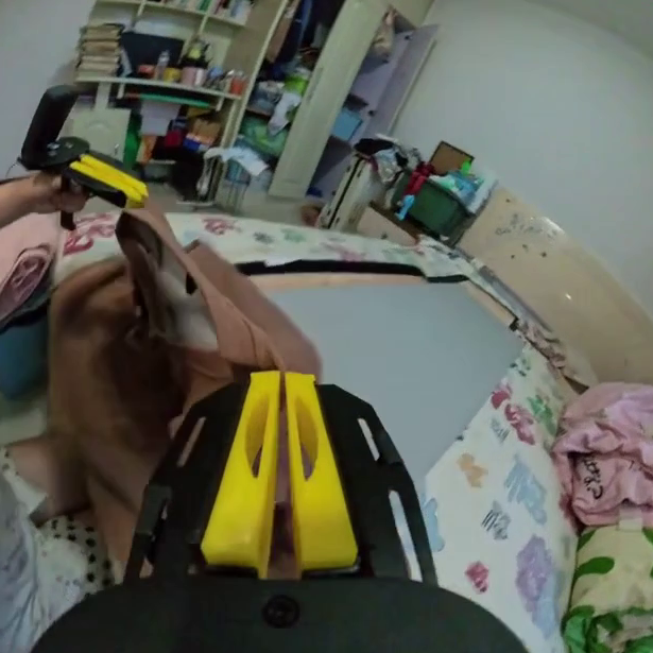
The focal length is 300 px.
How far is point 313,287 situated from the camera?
2.667 ft

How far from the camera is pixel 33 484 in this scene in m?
0.343

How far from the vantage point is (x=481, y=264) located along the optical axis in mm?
2408

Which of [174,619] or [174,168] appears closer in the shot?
[174,619]

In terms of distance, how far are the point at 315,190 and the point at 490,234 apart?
6.865 feet

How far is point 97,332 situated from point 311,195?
11.768ft

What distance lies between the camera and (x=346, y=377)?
579 millimetres

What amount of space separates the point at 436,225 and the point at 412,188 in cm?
37.1

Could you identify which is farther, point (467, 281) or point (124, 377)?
point (467, 281)

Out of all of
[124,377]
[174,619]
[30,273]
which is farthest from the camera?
[30,273]

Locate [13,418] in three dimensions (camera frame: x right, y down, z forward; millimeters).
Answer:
(-996, 245, 585)

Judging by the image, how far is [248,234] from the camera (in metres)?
0.972

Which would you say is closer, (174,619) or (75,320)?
(174,619)

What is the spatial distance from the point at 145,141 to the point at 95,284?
2.693 metres

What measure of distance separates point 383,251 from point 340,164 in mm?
2510

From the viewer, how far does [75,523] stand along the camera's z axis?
34.1cm

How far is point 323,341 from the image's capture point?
2.087ft

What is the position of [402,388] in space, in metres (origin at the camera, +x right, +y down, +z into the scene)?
(0.169, 0.129, 0.641)

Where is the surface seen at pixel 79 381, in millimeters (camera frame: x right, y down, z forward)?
(-362, 67, 341)

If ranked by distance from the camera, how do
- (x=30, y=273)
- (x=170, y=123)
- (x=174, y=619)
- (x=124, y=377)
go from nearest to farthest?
(x=174, y=619)
(x=124, y=377)
(x=30, y=273)
(x=170, y=123)

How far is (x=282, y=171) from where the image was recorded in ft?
9.744

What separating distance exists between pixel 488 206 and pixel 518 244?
441 mm

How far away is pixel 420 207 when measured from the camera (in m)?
2.491
